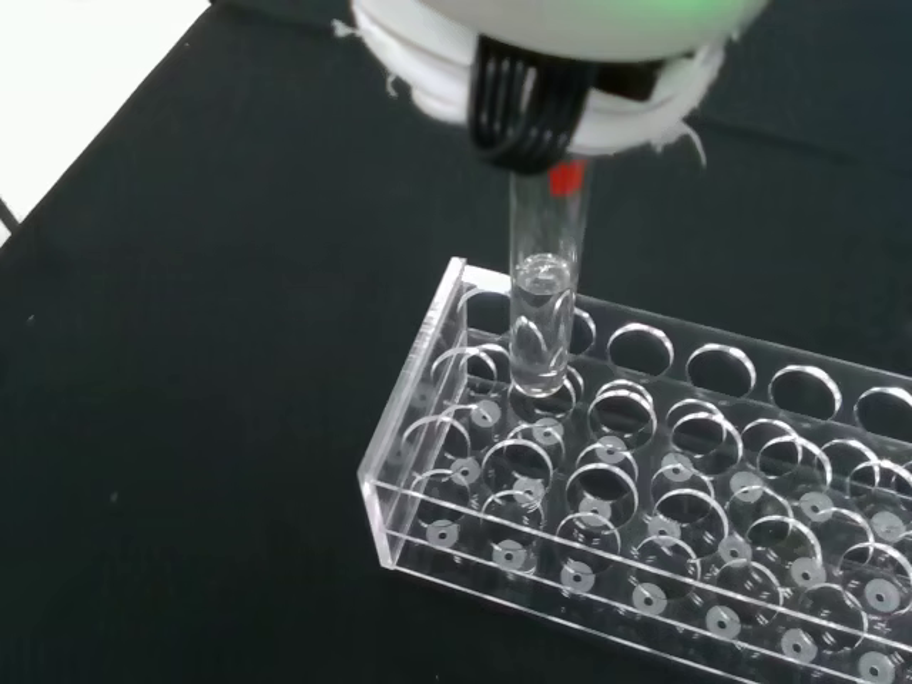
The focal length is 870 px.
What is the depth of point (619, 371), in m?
0.34
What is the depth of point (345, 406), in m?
0.33
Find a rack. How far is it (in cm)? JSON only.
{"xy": [643, 485], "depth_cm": 31.2}
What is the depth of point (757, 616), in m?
0.29
